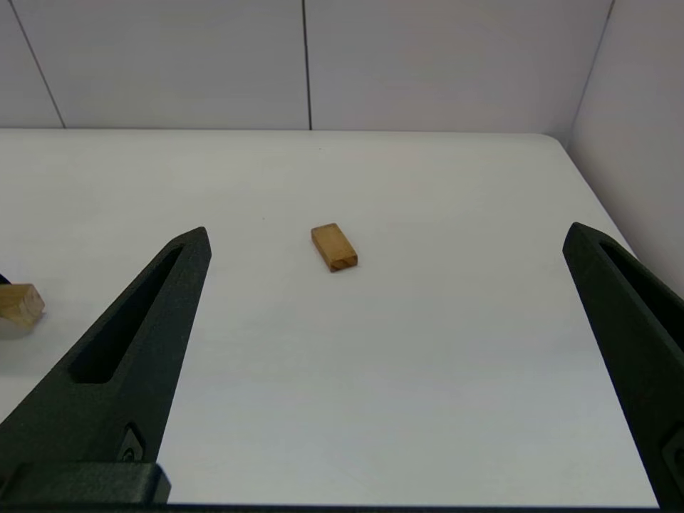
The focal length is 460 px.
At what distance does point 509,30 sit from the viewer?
1.924ft

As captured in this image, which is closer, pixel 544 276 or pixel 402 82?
pixel 544 276

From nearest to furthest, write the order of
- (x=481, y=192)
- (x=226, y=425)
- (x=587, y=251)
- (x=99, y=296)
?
(x=587, y=251) → (x=226, y=425) → (x=99, y=296) → (x=481, y=192)

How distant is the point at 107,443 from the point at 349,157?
0.596m

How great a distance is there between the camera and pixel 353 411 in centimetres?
33.7

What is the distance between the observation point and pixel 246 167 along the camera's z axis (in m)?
0.618

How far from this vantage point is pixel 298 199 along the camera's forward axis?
1.828ft

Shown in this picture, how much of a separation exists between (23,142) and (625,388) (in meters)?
0.822

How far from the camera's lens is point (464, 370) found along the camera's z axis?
363 mm

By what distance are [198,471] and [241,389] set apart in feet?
0.217

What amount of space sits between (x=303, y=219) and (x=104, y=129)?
1.337ft

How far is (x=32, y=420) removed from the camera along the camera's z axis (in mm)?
68

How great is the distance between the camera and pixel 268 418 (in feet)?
1.093

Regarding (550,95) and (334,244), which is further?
(550,95)

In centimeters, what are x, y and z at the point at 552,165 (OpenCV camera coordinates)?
(28.3, -12.2, 61.7)

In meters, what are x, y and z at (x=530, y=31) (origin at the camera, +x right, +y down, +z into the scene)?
(0.241, -0.288, 0.587)

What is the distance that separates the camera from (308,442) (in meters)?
0.319

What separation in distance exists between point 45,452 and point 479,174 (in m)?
0.594

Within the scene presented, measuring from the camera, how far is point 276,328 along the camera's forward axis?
1.309 ft

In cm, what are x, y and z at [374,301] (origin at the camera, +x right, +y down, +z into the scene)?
(3.0, 4.1, 42.4)

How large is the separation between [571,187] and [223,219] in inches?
16.82

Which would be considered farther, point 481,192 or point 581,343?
point 481,192

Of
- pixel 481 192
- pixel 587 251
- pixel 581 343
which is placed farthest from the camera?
pixel 481 192
